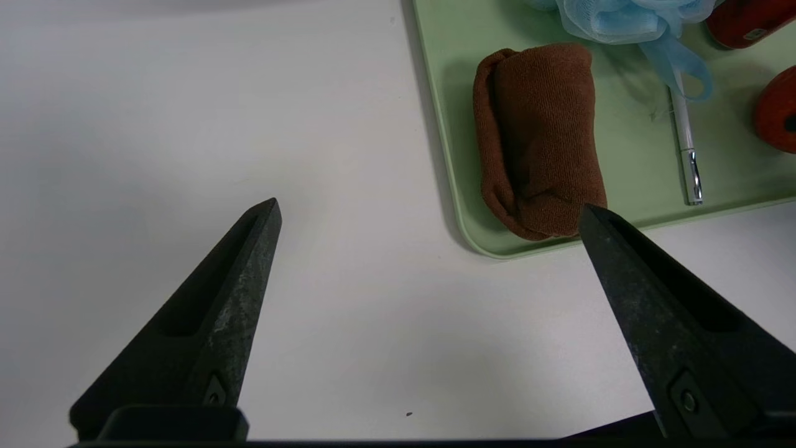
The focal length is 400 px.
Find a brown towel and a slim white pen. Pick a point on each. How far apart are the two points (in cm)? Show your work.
Brown towel: pixel (535, 84), depth ≈ 25.4 cm
Slim white pen: pixel (692, 181), depth ≈ 32.8 cm
Offset in the image plane ≈ 16.5 cm
Depth offset = 32.8 - 25.4 = 7.4 cm
Total distance = √(offset in the image plane² + depth offset²) = √(16.5² + 7.4²) = 18.1 cm
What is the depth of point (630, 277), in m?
0.096
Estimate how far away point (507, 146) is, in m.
0.280
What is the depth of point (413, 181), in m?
0.303
